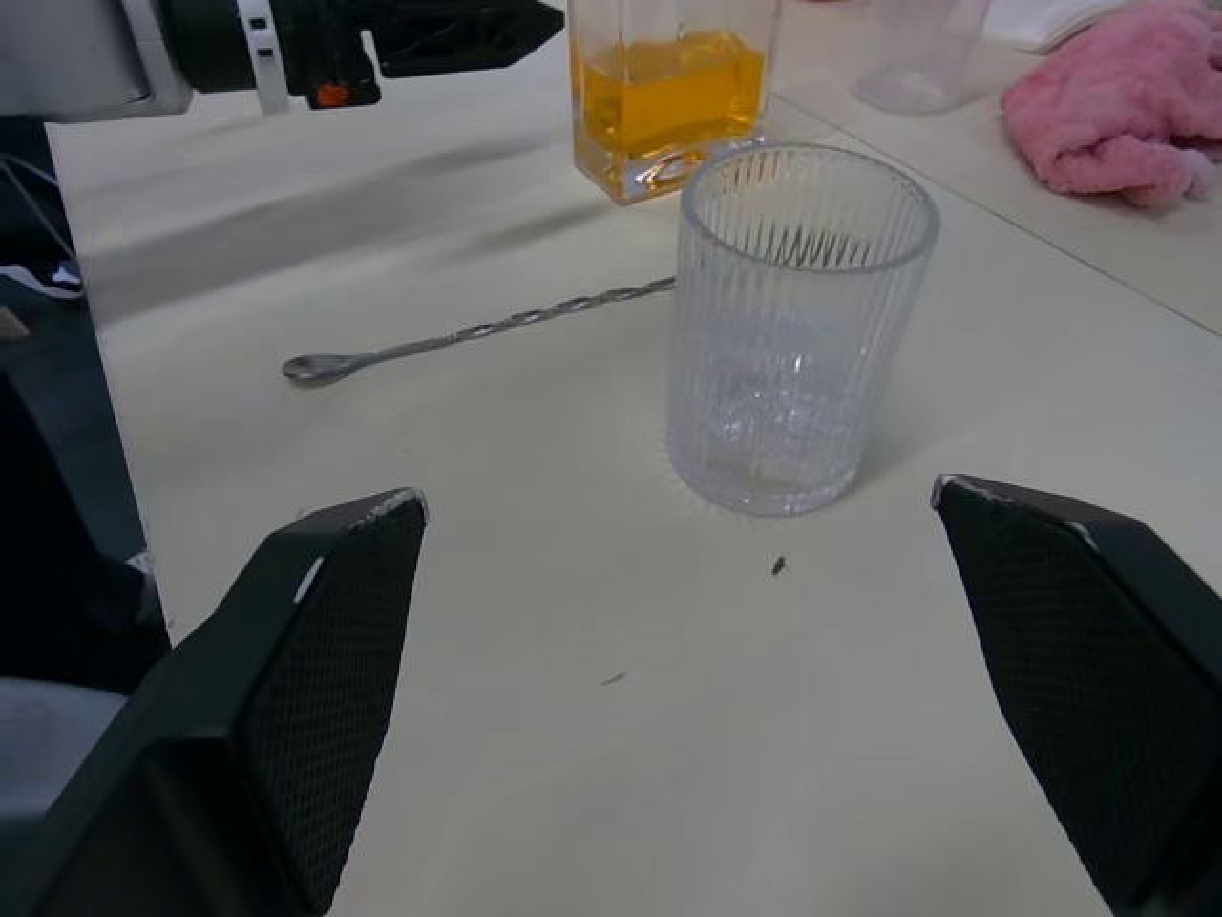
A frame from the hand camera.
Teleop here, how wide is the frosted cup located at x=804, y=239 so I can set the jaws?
63mm
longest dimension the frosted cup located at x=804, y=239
113mm
